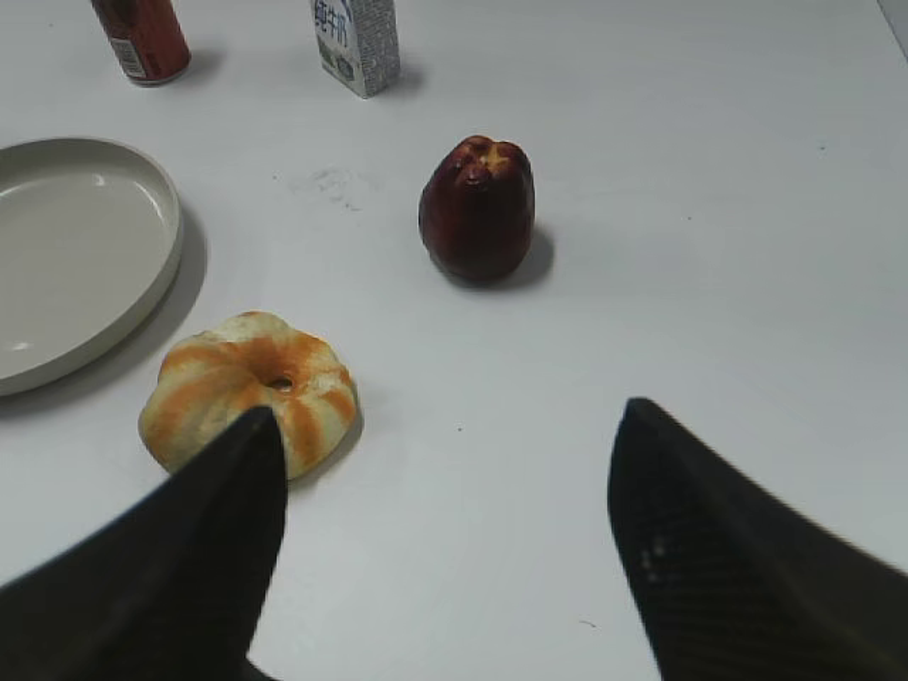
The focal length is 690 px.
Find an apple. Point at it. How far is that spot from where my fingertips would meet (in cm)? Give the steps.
Where the fingertips would meet: pixel (450, 460), depth ≈ 12.1 cm
Apple: pixel (477, 202), depth ≈ 38.5 cm
Forward = object depth − fingertip depth = 38.5 − 12.1 = 26.4 cm
Right of the fingertips ≈ 1.2 cm
Down from the fingertips ≈ -8.8 cm
Straight-line distance = √(forward² + right² + down²) = √(26.4² + 1.2² + (-8.8)²) = 27.9 cm
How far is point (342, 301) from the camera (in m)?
0.43
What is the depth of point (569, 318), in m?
0.41
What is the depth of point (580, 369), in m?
0.39
